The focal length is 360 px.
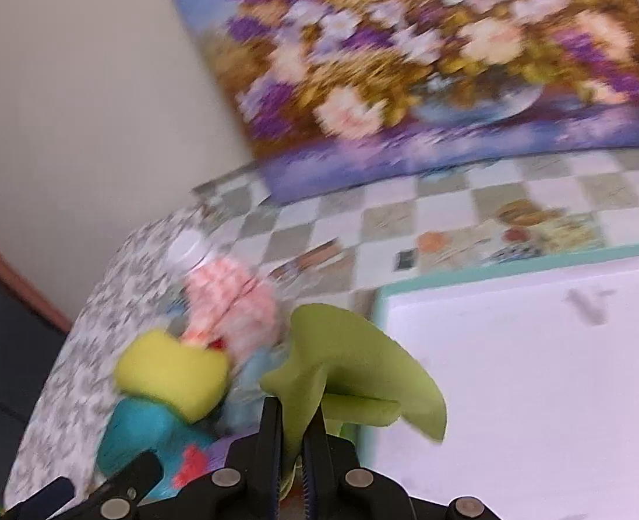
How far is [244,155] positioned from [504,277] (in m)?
0.490

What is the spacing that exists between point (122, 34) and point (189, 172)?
0.314 meters

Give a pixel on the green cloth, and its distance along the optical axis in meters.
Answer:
[353,369], 0.111 meters

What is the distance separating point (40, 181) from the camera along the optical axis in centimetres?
74.7

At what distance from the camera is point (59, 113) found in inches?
23.14

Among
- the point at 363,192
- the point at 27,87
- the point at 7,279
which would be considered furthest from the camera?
the point at 7,279

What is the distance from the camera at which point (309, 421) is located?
0.100 meters

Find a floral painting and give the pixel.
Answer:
[444,37]

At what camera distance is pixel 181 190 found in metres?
0.697

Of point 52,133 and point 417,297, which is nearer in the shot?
point 417,297

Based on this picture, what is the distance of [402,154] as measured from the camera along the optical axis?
17.04 inches

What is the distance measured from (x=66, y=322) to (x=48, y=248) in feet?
1.905

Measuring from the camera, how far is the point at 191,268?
0.360 meters

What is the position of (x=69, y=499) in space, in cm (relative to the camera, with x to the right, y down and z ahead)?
(-17.5, 16.2, 16.1)

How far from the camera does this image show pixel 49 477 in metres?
0.353

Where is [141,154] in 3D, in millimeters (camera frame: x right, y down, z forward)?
(-355, -228, 649)

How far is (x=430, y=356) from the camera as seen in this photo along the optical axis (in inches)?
10.54

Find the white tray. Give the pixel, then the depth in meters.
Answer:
(543, 398), 0.204 meters

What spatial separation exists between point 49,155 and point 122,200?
24.9 centimetres

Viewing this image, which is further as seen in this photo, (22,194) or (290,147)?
(22,194)
